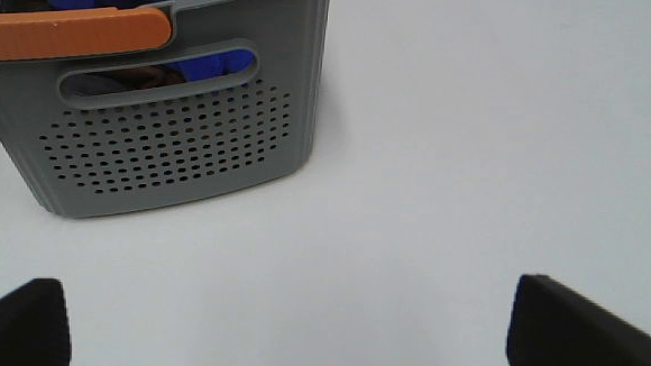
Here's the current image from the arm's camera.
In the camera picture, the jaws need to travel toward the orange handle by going up.
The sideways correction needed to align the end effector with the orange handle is 12.5 cm left.
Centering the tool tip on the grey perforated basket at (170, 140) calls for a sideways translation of 7.9 cm left.
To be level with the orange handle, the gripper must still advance 19.8 cm.
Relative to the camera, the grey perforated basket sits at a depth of 38.6 cm.
